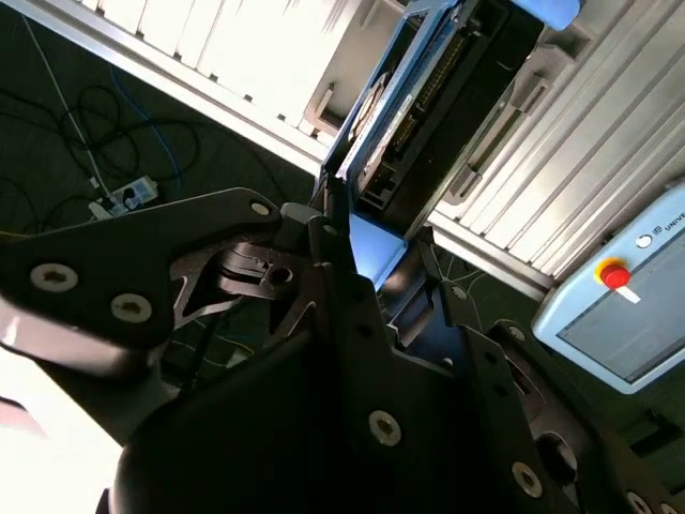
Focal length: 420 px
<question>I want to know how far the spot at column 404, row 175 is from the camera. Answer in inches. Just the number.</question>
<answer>5.3</answer>
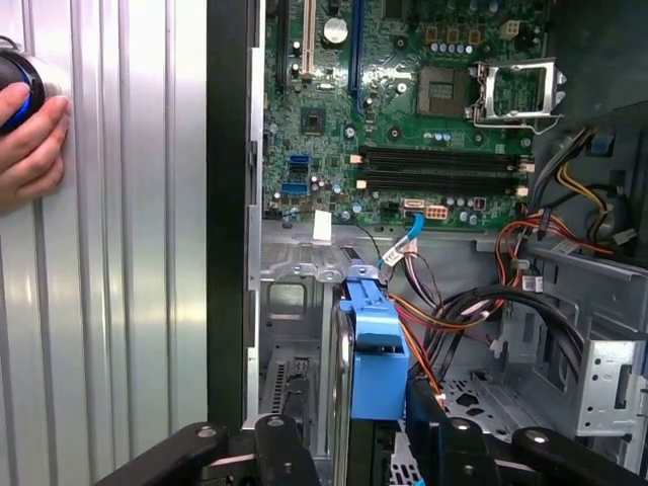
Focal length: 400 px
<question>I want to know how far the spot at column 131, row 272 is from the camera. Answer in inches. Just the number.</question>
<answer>15.0</answer>
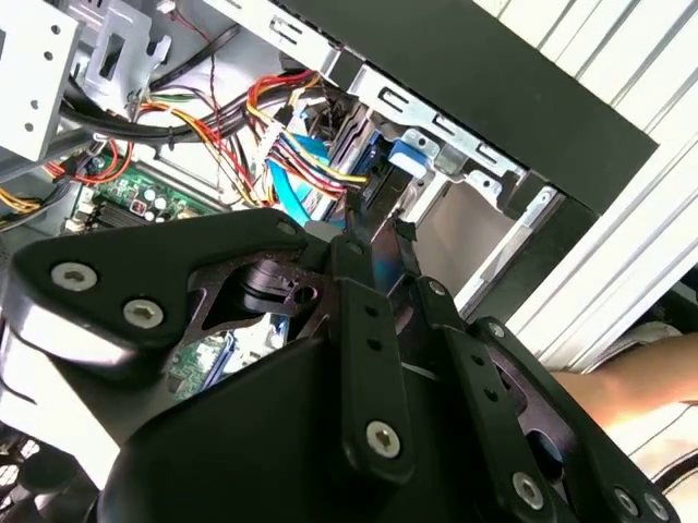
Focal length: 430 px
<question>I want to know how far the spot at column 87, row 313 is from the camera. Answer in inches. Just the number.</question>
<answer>2.4</answer>
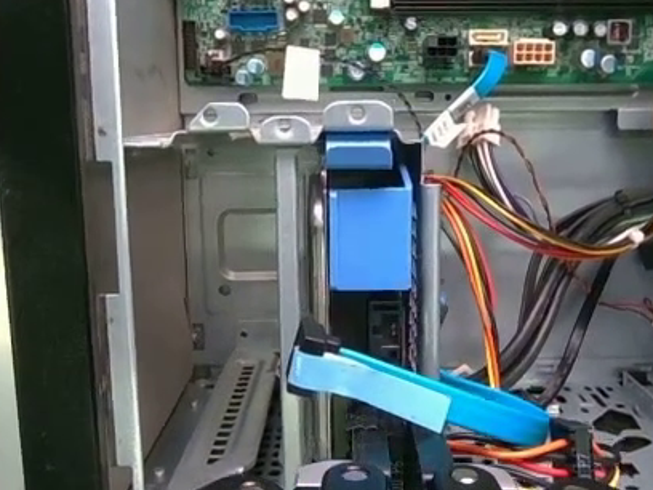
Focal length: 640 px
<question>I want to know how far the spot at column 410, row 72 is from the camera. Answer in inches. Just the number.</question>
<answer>11.6</answer>
